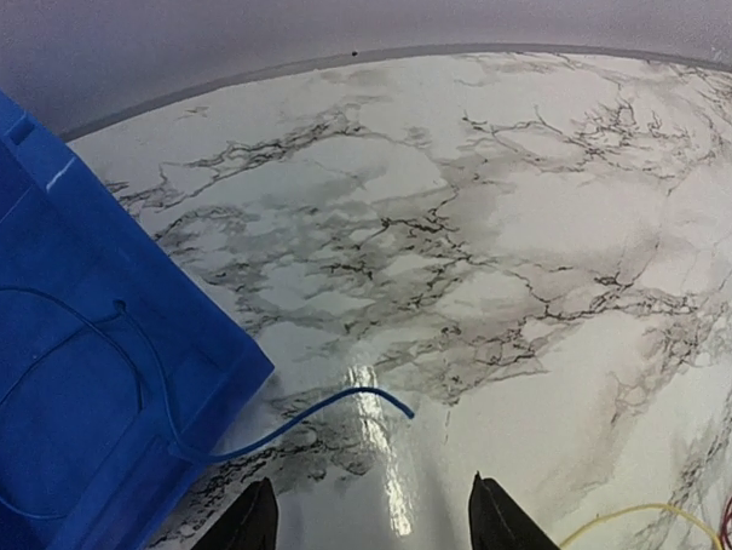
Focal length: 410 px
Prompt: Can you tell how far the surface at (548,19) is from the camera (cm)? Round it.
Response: 28

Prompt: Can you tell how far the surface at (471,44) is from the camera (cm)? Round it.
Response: 27

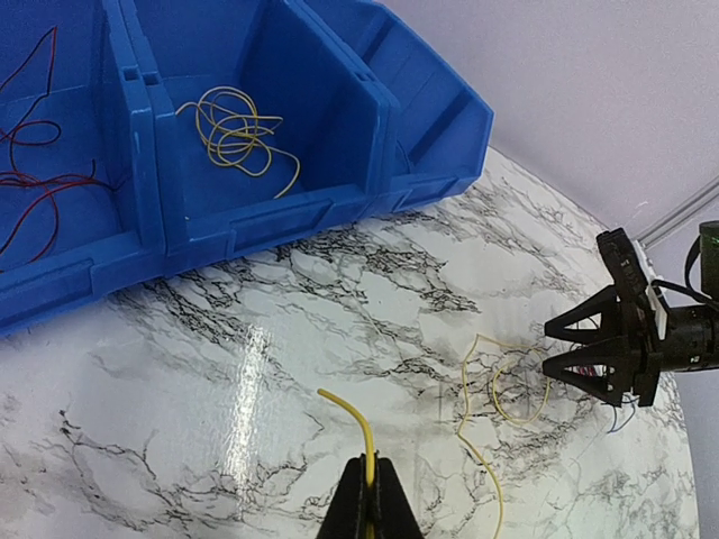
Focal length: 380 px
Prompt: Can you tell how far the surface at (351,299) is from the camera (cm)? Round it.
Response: 28

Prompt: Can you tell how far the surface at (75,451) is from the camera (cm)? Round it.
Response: 15

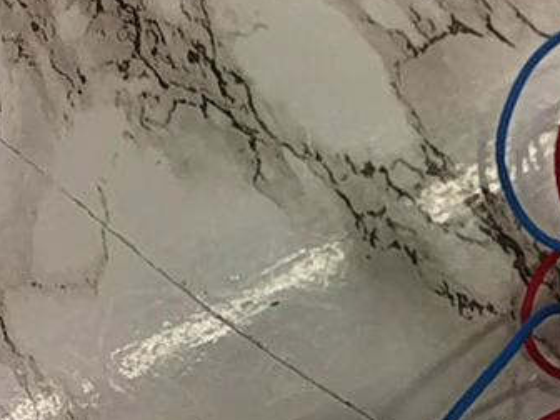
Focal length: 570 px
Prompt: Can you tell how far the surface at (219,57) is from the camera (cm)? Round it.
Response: 12

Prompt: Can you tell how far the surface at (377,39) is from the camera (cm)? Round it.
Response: 11

